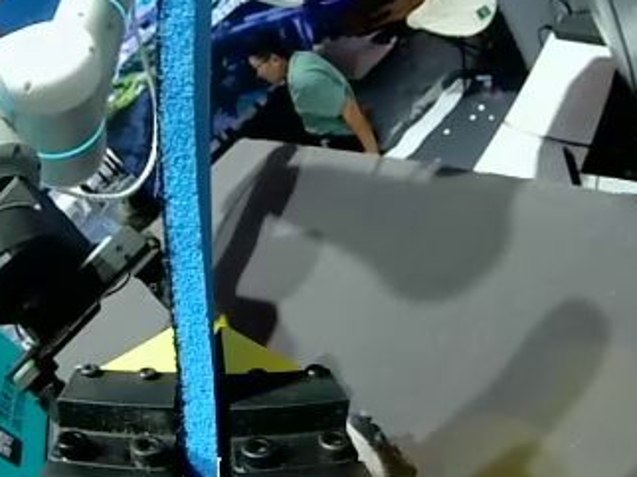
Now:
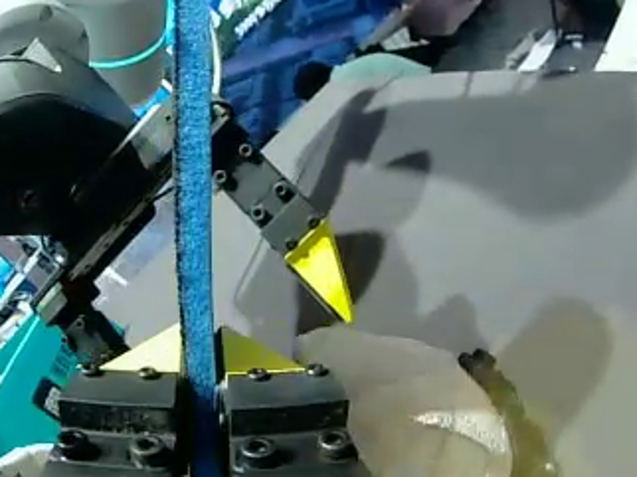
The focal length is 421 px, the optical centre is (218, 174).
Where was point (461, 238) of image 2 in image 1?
[353, 311]
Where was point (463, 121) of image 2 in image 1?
[361, 203]
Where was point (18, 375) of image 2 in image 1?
out of view
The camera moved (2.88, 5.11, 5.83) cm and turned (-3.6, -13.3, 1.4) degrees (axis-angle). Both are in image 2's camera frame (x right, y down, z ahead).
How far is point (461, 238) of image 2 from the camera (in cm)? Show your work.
Match in image 1: (353, 311)
Lens distortion: too large to triangulate
Depth by eye: about 25.2 cm
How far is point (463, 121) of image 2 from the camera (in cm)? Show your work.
Match in image 1: (361, 203)
Lens distortion: too large to triangulate
Depth by eye: about 34.9 cm
